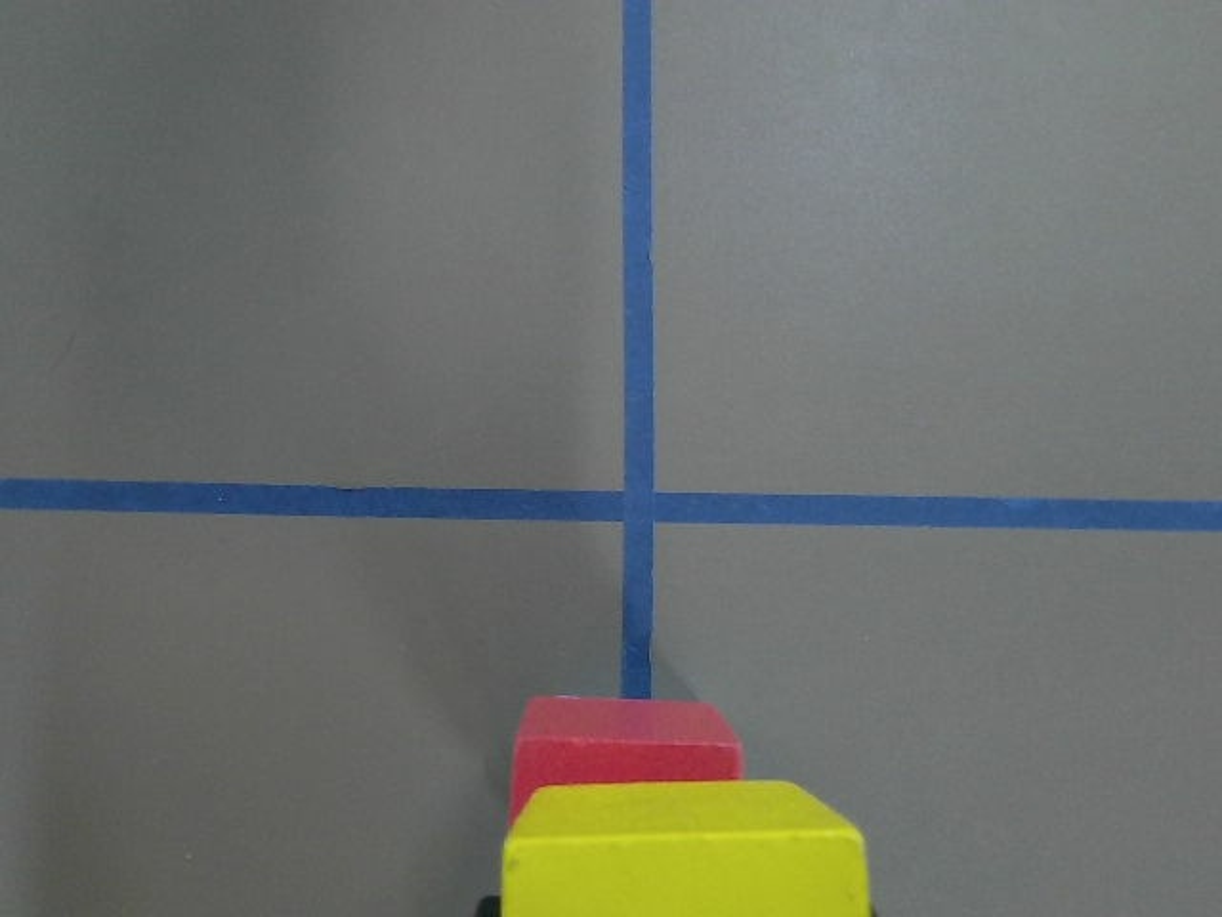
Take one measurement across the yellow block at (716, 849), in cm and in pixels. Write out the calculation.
True span ≈ 6.1 cm
Endpoints: (505, 849), (863, 849)
Span in the image = 863 − 505 = 358 px
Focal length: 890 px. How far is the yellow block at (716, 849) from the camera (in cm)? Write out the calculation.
Depth = focal length × true span ÷ span in the image = 890 × 6.1 ÷ 358 = 15.2 cm
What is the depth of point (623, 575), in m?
0.291
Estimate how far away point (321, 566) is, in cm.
29.1
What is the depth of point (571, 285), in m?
0.298
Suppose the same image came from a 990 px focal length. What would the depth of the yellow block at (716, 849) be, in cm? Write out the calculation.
Depth = focal length × true span ÷ span in the image = 990 × 6.1 ÷ 358 = 16.9 cm
